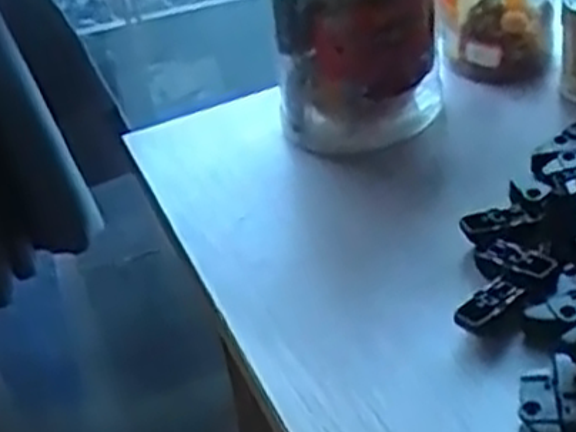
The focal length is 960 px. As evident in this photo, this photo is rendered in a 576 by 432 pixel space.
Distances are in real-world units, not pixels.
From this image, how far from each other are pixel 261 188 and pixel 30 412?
33.13 inches

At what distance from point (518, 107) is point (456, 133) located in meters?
0.056

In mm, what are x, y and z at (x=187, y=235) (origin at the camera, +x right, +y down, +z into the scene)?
(-59, 11, 575)

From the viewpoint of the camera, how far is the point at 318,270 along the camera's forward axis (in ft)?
1.922

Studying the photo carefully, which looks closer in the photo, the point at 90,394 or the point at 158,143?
the point at 158,143

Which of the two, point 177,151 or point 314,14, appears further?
point 177,151

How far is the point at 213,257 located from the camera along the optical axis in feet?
1.885

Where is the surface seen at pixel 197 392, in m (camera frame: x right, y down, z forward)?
(-0.124, 0.243, 1.361)

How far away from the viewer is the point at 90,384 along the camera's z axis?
1.323 metres

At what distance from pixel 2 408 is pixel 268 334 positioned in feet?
2.950

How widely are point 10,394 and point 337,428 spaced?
0.946 meters

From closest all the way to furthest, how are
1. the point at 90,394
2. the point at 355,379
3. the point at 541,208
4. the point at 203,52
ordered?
the point at 355,379 → the point at 541,208 → the point at 203,52 → the point at 90,394

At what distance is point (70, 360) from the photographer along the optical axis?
1282 mm

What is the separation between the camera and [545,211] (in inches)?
21.63

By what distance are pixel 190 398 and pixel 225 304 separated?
0.863m

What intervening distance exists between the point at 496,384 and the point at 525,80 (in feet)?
0.941

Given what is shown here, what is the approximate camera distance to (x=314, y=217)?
62.3 cm

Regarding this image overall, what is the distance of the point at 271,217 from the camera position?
0.619 metres

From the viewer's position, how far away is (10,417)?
1356 millimetres

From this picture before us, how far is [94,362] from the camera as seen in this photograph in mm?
1291

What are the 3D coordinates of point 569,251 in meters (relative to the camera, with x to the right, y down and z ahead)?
(0.154, 0.020, 0.521)

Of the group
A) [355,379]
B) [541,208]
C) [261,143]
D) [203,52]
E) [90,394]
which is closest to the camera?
[355,379]

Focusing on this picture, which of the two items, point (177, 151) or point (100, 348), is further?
point (100, 348)
